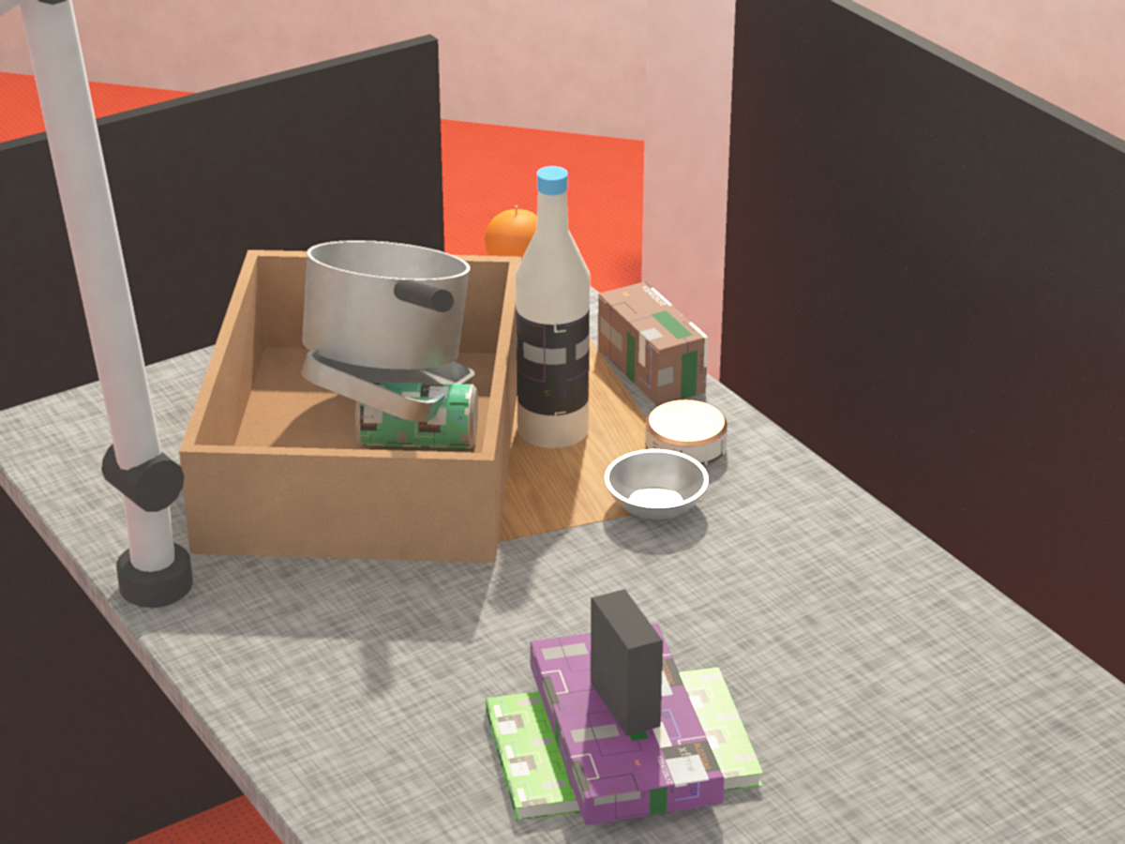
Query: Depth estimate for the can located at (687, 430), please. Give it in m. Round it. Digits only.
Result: 2.4
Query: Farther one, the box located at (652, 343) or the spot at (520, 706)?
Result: box located at (652, 343)
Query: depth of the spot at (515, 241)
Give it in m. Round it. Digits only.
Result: 2.7
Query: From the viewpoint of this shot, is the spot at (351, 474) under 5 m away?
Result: Yep
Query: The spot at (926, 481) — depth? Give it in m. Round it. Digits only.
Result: 2.8
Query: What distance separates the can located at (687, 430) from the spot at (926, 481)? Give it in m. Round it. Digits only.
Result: 0.5
